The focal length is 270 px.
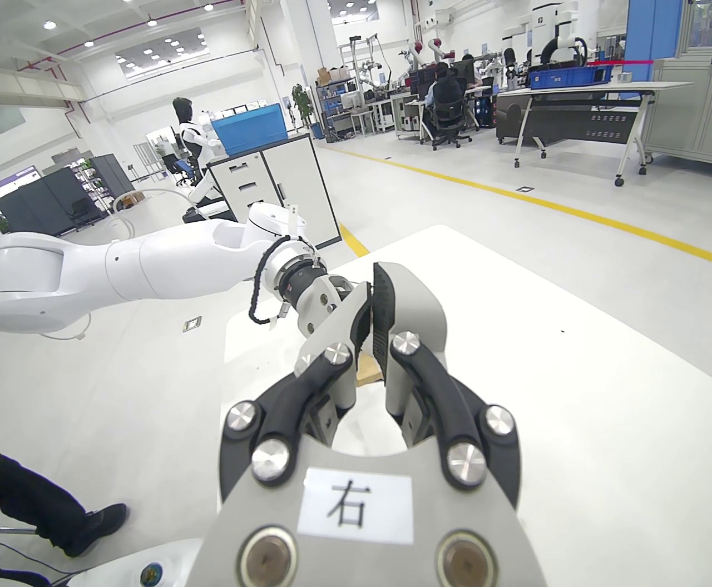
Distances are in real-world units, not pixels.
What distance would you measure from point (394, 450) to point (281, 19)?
795.2 centimetres

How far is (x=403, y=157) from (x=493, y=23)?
3.807 m

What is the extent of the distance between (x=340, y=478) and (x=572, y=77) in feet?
10.212

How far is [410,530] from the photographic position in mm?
53

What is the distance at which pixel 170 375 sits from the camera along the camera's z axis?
1.547 m

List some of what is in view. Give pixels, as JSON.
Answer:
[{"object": "brass lock", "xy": [365, 374]}]

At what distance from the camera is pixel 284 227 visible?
352 millimetres

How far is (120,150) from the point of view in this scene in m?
5.370

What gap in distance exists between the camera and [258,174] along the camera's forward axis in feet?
6.554

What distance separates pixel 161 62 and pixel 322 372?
7.969m

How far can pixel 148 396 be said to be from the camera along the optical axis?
144.8 cm

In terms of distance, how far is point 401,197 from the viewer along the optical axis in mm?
2916

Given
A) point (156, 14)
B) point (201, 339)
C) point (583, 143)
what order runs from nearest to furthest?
point (201, 339), point (583, 143), point (156, 14)

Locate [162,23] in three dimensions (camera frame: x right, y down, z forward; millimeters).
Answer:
(-4027, -5237, 4731)

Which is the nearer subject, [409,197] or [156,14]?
[409,197]

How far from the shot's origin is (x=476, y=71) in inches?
181.45

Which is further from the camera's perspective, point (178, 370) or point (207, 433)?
point (178, 370)

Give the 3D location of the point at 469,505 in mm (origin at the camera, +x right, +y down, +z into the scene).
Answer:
(24, 50, 56)
